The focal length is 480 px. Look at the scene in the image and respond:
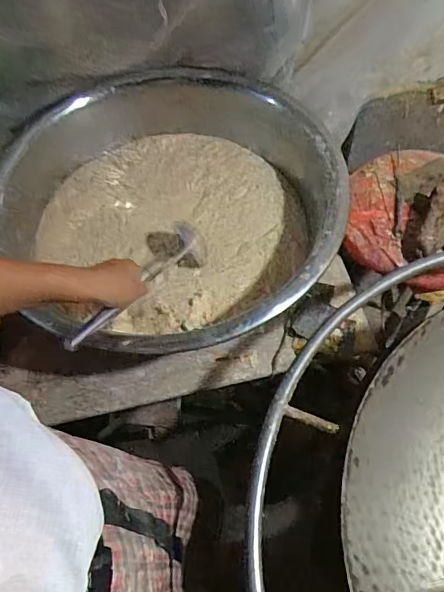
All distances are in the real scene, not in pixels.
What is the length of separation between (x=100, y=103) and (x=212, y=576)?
1119 millimetres

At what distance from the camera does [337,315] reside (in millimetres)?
654

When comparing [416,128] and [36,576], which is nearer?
[36,576]

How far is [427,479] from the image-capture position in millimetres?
512

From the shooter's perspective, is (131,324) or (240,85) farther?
(240,85)

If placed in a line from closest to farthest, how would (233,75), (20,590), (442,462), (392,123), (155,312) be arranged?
(20,590) → (442,462) → (155,312) → (233,75) → (392,123)

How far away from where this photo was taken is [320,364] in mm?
843

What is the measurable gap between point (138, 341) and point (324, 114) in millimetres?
574

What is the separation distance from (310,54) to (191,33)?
0.753 ft

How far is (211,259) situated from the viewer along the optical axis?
0.849m

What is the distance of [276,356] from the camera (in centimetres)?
82.5

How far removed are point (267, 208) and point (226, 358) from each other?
30.0cm

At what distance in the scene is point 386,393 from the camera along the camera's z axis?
1.862 feet

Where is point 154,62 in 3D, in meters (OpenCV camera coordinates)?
(-0.125, -0.435, 0.933)

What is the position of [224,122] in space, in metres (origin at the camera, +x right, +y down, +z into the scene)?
(0.007, -0.346, 0.984)

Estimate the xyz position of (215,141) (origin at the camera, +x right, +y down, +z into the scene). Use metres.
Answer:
(-0.012, -0.309, 0.990)

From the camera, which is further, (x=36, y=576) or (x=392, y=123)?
(x=392, y=123)

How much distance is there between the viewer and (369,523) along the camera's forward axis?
19.33 inches

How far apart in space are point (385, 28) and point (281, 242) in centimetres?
40.8

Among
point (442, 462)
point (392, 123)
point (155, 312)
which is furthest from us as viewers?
point (392, 123)

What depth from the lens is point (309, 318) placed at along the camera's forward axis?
33.80 inches

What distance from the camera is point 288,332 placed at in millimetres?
850

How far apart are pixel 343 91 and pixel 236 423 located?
2.766ft
